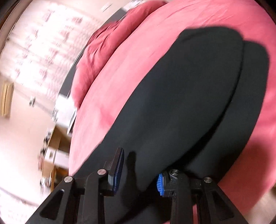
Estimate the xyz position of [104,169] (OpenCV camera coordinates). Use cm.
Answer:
(-2.5, 4.3, 7.2)

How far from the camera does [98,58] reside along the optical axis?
97.1cm

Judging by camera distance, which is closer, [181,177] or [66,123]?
[181,177]

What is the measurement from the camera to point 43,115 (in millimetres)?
1647

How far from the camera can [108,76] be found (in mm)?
513

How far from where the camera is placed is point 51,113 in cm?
170.5

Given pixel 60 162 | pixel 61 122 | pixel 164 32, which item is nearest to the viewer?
pixel 164 32

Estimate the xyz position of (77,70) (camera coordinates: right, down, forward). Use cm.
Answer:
(-64.5, -45.8, 103.4)

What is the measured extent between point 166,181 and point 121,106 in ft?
0.68

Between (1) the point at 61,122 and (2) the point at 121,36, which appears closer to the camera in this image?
(2) the point at 121,36

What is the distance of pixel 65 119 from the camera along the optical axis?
1772mm

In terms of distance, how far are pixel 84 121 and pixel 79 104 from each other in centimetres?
68.5

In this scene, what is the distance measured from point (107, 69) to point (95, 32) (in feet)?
4.29

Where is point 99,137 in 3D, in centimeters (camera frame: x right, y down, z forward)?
(-9.8, 6.3, 26.8)

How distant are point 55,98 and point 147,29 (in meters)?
1.91

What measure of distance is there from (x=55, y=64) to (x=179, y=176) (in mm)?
2075

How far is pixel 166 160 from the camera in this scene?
0.09 metres

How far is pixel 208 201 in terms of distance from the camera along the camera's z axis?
0.04 m

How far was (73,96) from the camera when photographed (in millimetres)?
1051

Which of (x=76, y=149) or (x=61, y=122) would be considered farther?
(x=61, y=122)

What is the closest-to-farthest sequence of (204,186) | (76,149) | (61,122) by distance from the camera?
1. (204,186)
2. (76,149)
3. (61,122)

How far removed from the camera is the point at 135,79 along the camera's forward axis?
0.26 m

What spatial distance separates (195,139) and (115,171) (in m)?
0.07
